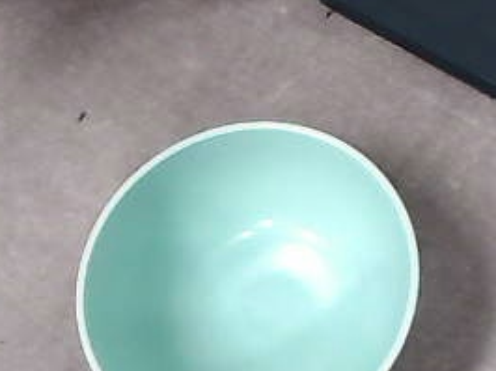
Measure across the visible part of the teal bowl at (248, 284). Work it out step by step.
Physical span: about 12.2 cm
Opposite edges: (77, 288), (418, 288)
Span in the image = 418 - 77 = 341 px
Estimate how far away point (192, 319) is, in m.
0.34
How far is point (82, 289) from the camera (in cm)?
30.9
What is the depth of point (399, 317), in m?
0.28
